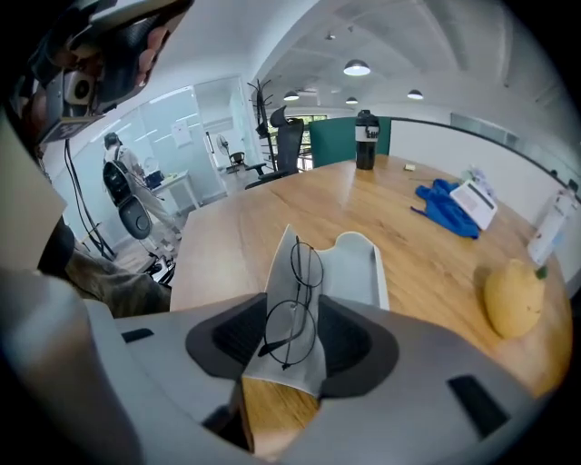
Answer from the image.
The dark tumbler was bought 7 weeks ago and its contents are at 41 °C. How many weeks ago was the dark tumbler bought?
The dark tumbler was bought 7 weeks ago.
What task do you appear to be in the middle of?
I seem to be handling a pair of glasses with a light grey holder or case between the gripper's jaws.
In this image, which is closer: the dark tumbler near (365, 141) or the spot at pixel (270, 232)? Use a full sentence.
Of the dark tumbler near (365, 141) and the spot at pixel (270, 232), the camera is closer to the spot at pixel (270, 232).
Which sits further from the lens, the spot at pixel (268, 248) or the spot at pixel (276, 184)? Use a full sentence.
In this photo, of the spot at pixel (276, 184) and the spot at pixel (268, 248), the more distant one is the spot at pixel (276, 184).
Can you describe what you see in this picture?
A gripper is at a wooden table around a pair of thin-framed glasses and a light grey holder, with a dark tumbler, a blue cloth-like item and a yellow fruit-like object further off, and a person standing in the office behind.
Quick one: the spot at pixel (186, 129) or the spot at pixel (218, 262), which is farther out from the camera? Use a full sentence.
Given the spot at pixel (218, 262) and the spot at pixel (186, 129), the farther one from the lens is the spot at pixel (186, 129).
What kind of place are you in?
A bright, white-walled office
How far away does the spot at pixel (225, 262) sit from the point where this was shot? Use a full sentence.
The depth at the spot at pixel (225, 262) is 20.0 cm.
